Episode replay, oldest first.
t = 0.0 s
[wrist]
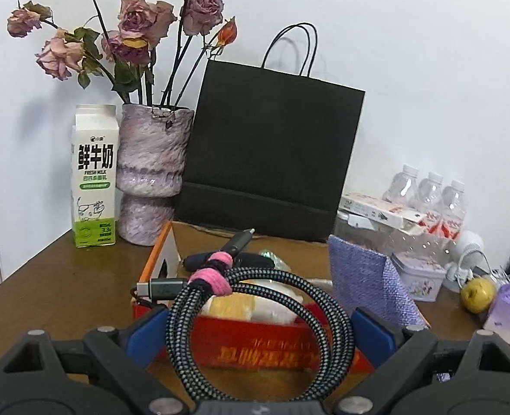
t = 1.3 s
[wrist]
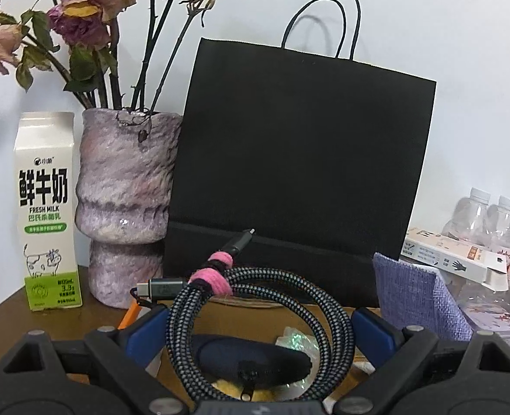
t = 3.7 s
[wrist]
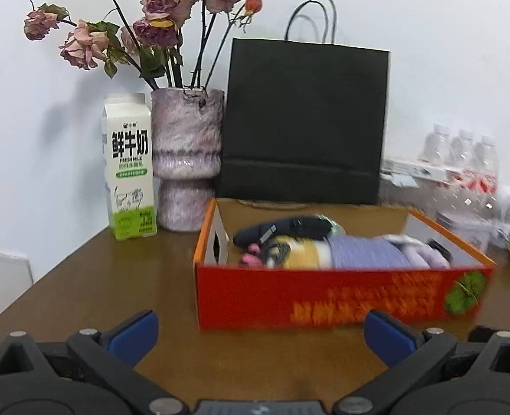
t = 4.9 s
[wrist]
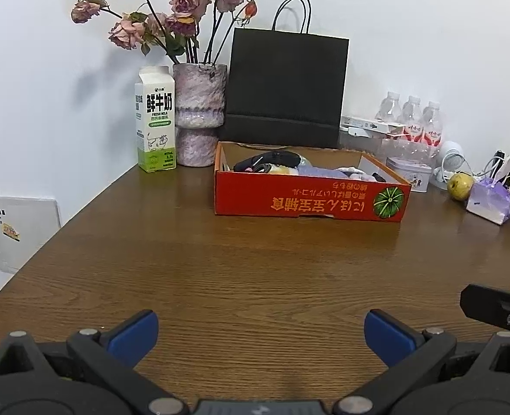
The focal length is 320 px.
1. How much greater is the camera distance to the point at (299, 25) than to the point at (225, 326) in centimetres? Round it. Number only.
44
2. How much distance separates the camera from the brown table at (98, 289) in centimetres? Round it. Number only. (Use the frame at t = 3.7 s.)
35
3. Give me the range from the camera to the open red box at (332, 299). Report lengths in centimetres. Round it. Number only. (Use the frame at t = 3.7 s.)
29
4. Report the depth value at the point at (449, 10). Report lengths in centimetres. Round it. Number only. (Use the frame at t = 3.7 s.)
51
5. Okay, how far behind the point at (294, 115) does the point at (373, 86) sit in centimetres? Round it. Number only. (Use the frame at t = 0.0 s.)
9
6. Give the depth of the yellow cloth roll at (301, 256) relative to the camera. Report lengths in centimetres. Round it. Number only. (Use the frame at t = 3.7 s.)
35
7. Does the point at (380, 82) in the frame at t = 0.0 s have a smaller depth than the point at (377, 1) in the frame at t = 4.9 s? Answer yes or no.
yes
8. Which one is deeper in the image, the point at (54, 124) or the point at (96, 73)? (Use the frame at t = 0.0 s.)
point at (54, 124)
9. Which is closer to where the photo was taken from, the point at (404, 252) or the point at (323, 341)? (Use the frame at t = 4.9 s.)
point at (323, 341)
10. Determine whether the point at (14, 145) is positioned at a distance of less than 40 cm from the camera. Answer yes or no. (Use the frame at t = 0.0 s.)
no
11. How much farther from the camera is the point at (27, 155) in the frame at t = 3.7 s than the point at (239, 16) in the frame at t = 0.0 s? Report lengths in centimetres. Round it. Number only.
11
